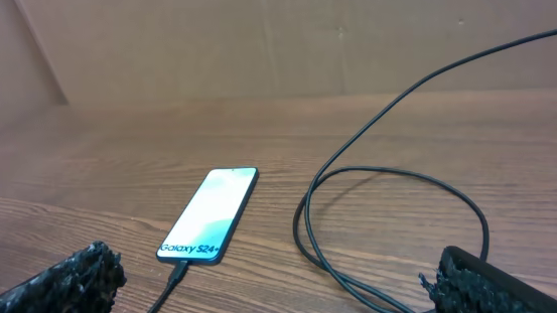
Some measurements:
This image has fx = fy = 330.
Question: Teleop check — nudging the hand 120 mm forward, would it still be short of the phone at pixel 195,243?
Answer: yes

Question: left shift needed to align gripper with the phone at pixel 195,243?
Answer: yes

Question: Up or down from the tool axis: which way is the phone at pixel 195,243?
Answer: down

